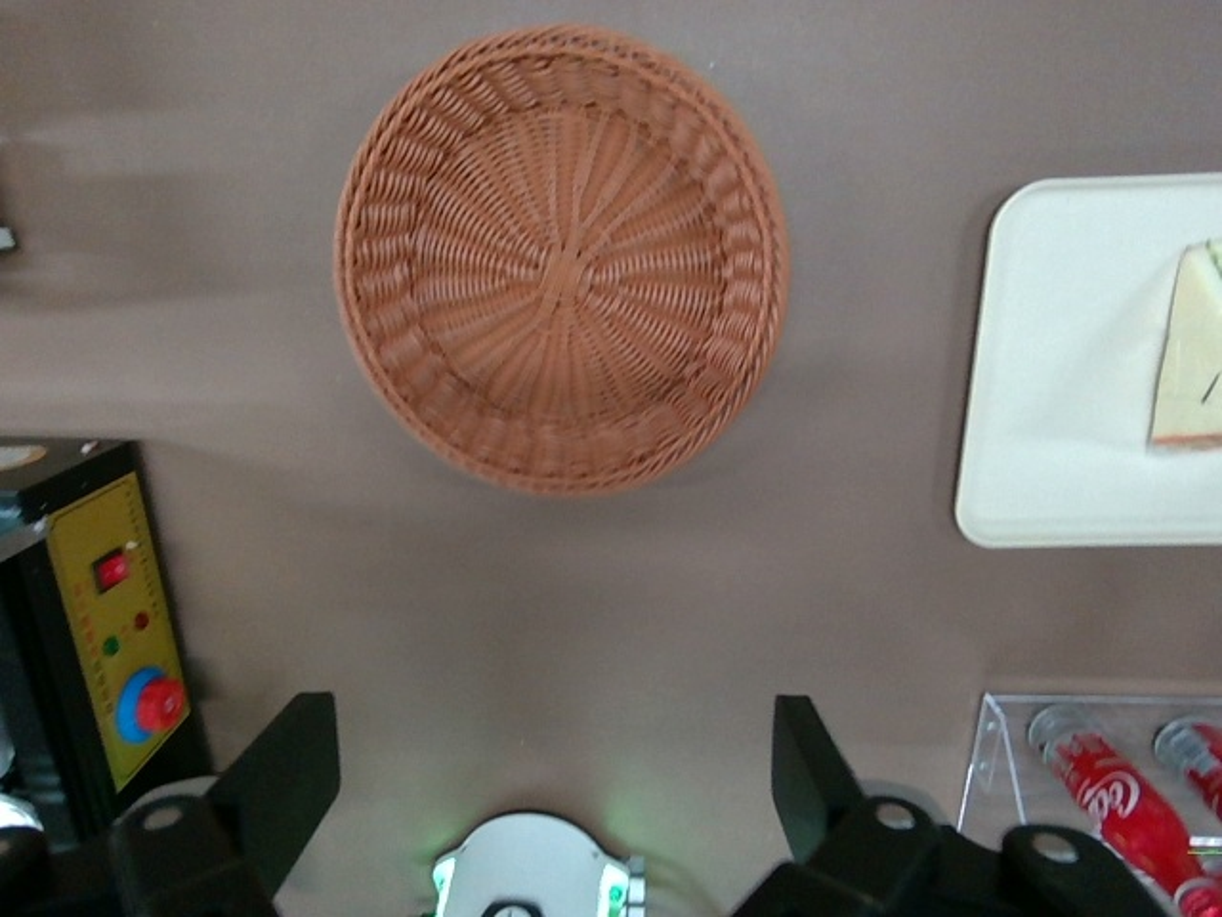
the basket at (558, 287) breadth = 28.7 cm
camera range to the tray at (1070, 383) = 53.5 cm
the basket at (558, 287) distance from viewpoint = 51.5 cm
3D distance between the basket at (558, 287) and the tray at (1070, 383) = 37.6 cm
